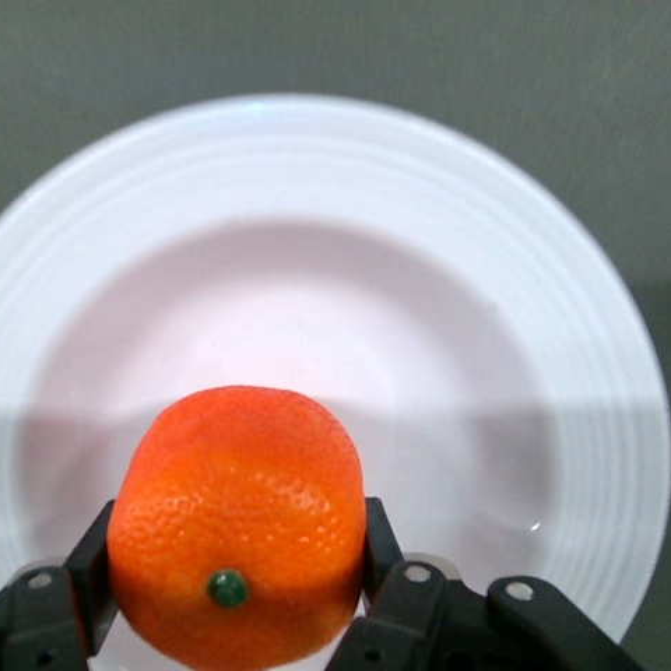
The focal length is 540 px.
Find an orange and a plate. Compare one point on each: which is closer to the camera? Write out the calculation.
Orange: pixel (238, 524), depth ≈ 11.8 cm
Plate: pixel (290, 183), depth ≈ 15.2 cm
Comparison: 11.8 < 15.2
Answer: orange
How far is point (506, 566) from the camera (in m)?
0.17
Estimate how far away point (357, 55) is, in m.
0.17
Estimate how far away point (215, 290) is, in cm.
17.0
